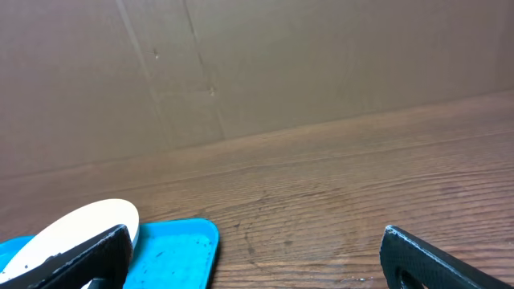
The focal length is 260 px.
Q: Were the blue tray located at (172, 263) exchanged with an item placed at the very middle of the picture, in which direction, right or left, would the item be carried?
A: left
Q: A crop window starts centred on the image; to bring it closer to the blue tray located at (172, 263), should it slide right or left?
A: left
